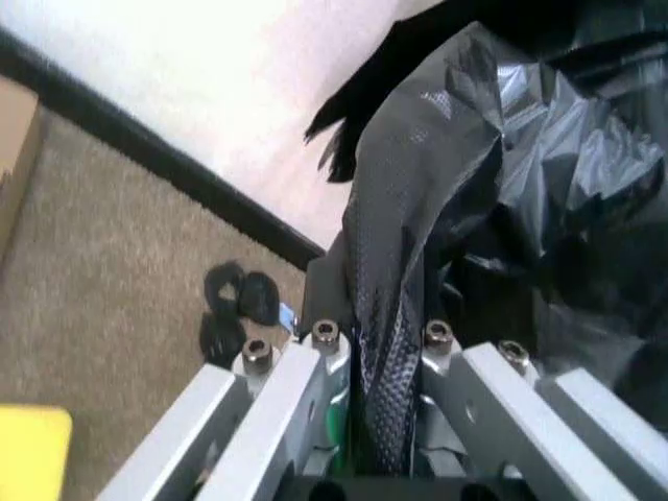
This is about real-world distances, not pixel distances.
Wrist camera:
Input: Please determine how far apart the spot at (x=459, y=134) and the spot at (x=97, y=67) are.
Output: around 0.383 m
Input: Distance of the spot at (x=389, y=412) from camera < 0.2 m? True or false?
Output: true
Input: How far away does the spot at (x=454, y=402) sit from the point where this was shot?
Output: around 0.082 m
